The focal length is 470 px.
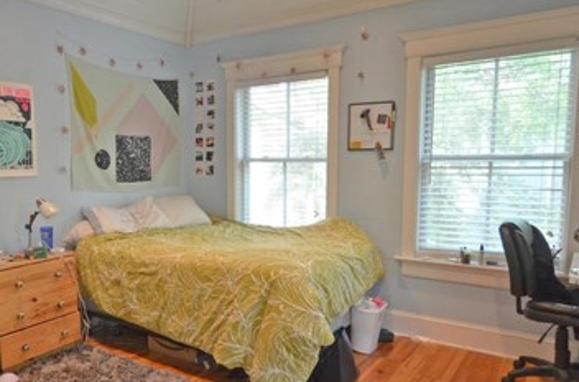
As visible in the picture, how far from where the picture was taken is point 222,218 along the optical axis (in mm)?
4351

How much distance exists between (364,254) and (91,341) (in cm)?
206

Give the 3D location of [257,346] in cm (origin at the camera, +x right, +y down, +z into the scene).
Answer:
(-19, 83, 249)

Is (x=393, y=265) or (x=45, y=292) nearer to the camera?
(x=45, y=292)

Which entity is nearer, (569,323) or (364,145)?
(569,323)

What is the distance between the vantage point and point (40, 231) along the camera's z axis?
3.14m

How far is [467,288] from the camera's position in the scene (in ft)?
11.5

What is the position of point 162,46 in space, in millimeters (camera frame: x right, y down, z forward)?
(-1199, -1329, 4262)

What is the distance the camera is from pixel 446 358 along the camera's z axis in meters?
3.32

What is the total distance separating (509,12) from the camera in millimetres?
3362

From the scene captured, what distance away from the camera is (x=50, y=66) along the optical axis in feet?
10.7

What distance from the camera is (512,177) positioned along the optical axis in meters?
3.42

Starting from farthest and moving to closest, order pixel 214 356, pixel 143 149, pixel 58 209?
pixel 143 149 → pixel 58 209 → pixel 214 356

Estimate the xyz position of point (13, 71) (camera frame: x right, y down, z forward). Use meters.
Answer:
(-1.92, -0.83, 3.01)

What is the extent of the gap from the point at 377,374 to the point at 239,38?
9.78ft

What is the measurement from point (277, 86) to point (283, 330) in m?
2.37

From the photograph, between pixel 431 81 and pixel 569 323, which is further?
pixel 431 81

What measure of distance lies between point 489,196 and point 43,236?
10.2ft

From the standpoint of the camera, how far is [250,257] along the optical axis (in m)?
2.72

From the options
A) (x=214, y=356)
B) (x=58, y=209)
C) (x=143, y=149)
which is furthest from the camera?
(x=143, y=149)

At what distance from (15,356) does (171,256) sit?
1.13 metres

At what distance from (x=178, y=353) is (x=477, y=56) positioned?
9.04 ft

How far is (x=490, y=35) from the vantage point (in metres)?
3.37
